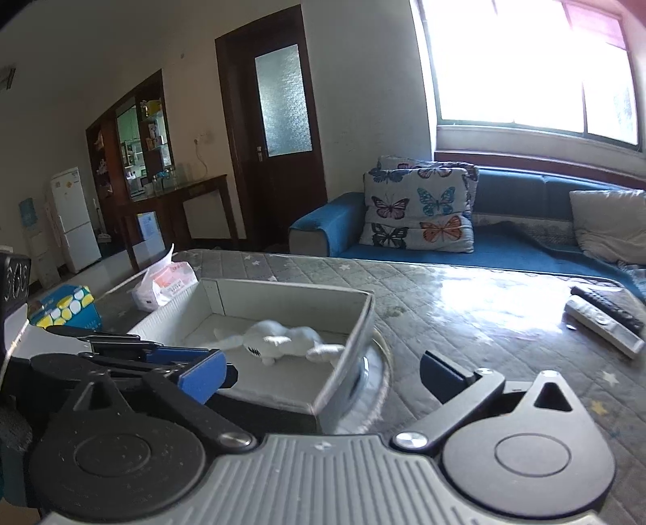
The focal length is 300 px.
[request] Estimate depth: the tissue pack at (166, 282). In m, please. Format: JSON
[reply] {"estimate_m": 0.53}
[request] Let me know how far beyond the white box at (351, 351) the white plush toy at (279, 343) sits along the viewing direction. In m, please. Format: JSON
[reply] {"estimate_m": 0.06}
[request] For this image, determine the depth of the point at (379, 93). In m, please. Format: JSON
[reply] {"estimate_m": 1.62}
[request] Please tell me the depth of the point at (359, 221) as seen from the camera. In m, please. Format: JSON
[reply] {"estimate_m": 1.61}
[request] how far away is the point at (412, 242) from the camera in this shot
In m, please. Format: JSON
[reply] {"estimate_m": 1.45}
